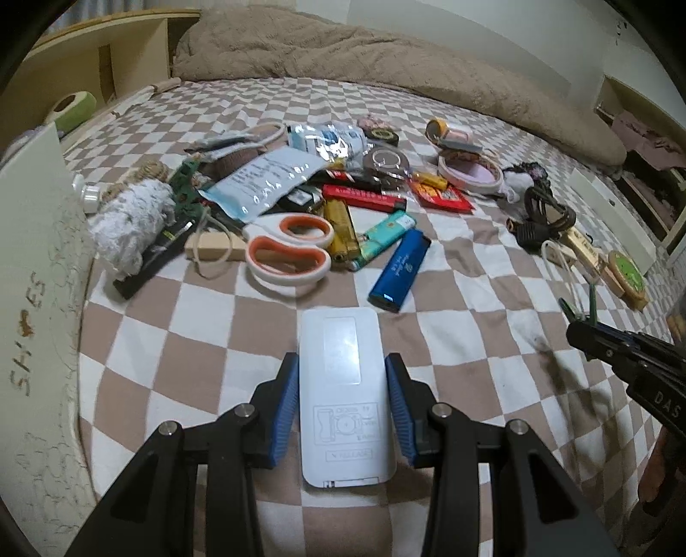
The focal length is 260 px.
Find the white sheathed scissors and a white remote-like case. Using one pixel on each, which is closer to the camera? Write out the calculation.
White sheathed scissors: at (270, 232), depth: about 17.1 cm
White remote-like case: at (346, 434), depth: about 9.7 cm
Comparison: 9.7 < 17.1
Closer to the camera: white remote-like case
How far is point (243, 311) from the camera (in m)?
0.151
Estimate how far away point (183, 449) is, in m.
0.060
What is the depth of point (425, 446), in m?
0.066
